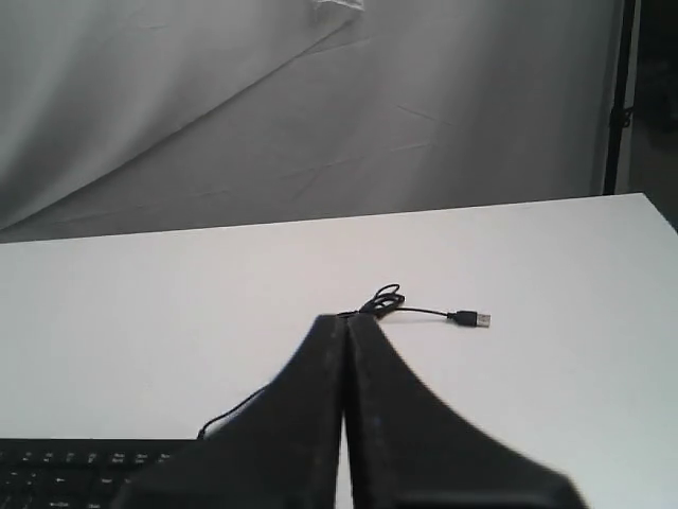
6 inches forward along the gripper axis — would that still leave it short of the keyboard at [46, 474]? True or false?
True
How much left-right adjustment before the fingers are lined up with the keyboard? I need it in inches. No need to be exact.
9 left
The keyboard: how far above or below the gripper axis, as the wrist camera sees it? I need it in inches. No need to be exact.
9 down
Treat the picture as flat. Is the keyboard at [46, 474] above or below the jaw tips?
Below
